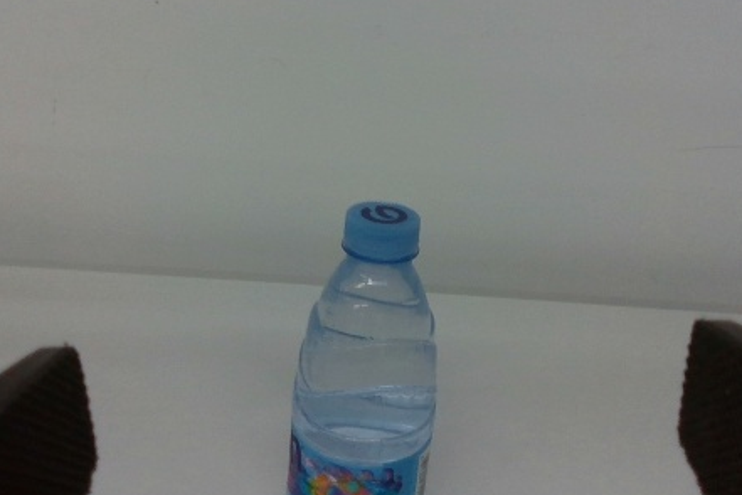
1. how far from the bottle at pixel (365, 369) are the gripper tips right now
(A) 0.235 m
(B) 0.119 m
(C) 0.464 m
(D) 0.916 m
A
